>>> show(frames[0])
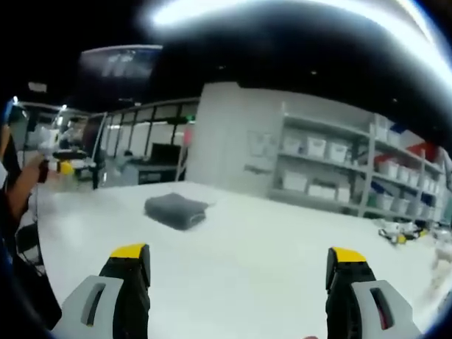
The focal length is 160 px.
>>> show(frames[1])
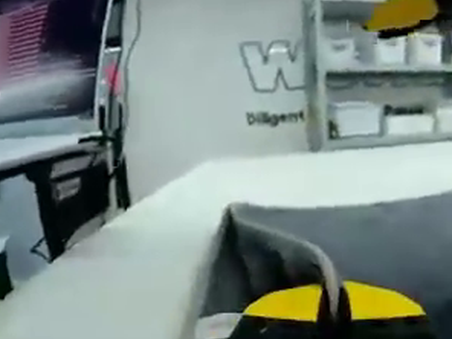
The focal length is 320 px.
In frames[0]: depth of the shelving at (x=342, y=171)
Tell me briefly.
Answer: 2.26 metres.
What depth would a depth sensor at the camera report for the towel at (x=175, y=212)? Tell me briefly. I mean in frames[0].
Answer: Depth: 0.45 metres.
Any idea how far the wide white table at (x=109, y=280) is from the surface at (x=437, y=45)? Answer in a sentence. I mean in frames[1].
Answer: They're about 2.70 metres apart.
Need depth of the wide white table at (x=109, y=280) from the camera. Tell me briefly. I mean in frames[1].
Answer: 0.27 metres or so.
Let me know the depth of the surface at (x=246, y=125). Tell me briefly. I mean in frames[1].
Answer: Roughly 2.88 metres from the viewpoint.
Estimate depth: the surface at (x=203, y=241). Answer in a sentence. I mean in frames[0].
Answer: The depth is 0.39 metres.
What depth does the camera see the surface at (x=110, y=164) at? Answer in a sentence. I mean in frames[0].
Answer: It's about 2.17 metres away.
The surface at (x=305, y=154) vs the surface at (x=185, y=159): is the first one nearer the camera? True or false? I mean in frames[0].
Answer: true
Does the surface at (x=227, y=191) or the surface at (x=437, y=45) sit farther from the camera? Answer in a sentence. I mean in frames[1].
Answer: The surface at (x=437, y=45), it's more distant.
